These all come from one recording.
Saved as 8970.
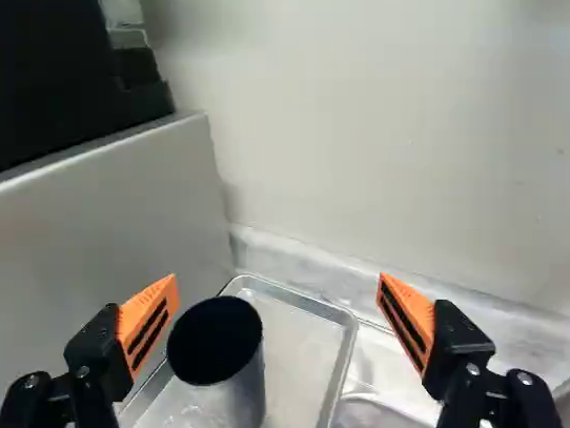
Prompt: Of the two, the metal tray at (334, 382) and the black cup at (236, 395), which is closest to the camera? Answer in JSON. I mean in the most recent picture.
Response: {"value": "black cup"}

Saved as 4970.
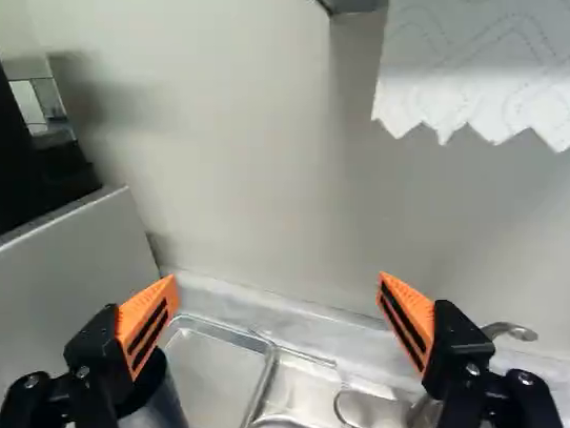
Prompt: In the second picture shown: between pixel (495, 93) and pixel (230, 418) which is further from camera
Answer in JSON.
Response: {"value": "pixel (230, 418)"}

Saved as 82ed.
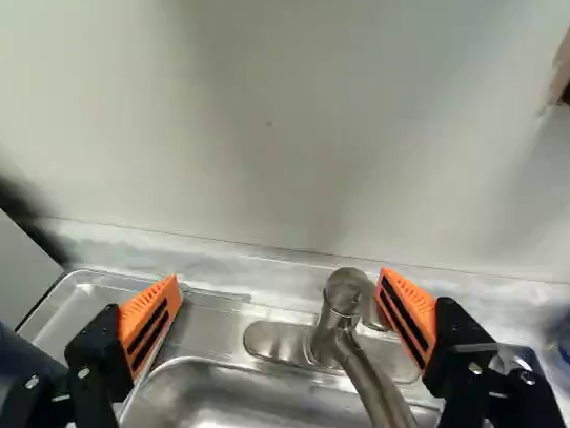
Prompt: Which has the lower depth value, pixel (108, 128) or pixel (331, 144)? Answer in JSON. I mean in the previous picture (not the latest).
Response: {"value": "pixel (331, 144)"}

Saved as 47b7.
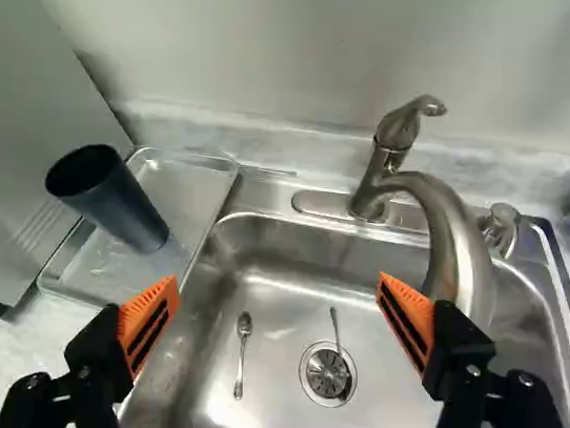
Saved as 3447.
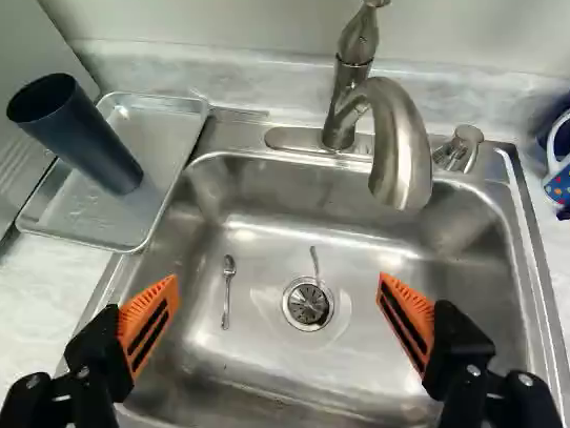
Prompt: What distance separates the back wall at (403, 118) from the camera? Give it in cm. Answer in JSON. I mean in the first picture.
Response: {"value_cm": 29.4}

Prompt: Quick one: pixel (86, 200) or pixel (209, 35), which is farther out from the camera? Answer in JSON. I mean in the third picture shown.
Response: {"value": "pixel (86, 200)"}

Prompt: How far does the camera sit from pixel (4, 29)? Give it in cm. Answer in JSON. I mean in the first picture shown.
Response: {"value_cm": 16.0}

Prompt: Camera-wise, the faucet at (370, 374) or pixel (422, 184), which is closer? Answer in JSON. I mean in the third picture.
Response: {"value": "faucet at (370, 374)"}

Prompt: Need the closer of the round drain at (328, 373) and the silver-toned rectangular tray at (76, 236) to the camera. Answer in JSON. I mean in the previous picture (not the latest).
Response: {"value": "silver-toned rectangular tray"}

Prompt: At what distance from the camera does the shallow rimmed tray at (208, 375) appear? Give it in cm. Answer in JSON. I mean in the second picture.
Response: {"value_cm": 43.8}

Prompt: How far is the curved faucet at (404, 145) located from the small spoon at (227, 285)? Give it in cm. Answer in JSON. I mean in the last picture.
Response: {"value_cm": 46.7}

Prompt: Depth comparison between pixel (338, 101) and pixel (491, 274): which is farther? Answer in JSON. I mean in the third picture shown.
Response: {"value": "pixel (491, 274)"}

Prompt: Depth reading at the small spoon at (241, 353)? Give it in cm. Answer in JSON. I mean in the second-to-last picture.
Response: {"value_cm": 51.3}

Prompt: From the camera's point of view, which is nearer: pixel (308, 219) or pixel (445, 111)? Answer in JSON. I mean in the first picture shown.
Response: {"value": "pixel (445, 111)"}

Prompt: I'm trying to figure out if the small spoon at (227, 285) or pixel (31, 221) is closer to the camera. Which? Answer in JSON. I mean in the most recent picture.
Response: {"value": "pixel (31, 221)"}

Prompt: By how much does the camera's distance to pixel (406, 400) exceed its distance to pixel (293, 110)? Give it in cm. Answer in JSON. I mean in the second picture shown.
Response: {"value_cm": 7.5}

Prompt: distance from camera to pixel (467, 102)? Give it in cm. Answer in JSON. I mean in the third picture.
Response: {"value_cm": 22.6}

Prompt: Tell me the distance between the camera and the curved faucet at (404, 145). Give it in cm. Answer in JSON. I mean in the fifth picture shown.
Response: {"value_cm": 20.7}

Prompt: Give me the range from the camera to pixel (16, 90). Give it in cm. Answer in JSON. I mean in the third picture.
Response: {"value_cm": 28.1}

